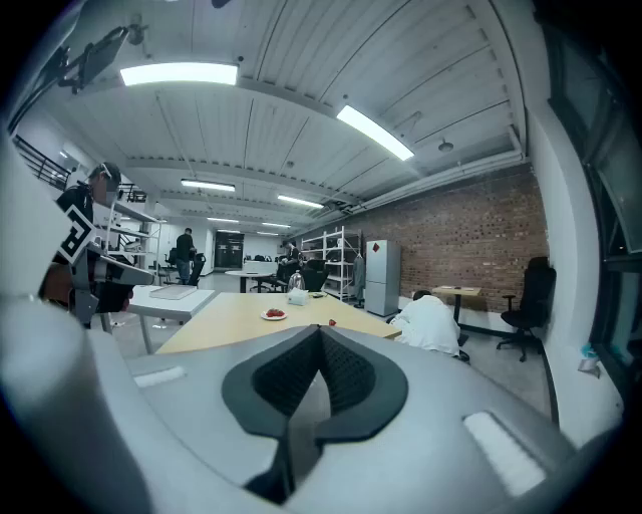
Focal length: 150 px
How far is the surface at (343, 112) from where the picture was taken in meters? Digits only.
1.16
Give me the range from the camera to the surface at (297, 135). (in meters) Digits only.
1.87
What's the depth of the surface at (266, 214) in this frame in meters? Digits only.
5.10
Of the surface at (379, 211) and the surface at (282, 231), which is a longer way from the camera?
surface at (282, 231)
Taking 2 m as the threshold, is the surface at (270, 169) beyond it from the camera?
yes
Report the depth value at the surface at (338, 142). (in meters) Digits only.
2.00
